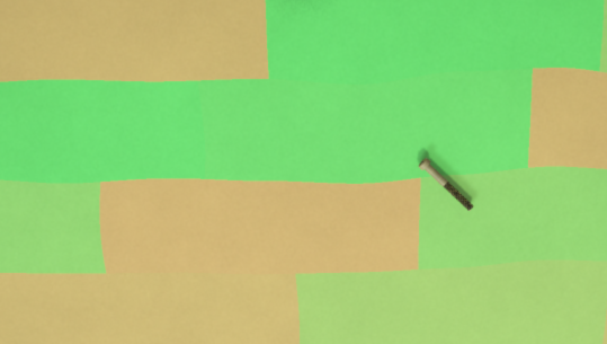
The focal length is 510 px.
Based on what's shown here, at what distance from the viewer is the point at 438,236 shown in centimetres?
19.9

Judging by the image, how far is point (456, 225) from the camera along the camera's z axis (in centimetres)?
19.8

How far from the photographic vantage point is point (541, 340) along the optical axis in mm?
202

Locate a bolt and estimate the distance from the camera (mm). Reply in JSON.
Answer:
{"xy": [445, 183], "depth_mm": 193}

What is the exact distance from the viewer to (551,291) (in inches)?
7.84

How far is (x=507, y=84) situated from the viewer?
19.0cm

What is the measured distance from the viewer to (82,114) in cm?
20.3

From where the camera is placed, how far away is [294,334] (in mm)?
209

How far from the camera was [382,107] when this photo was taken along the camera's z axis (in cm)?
19.5
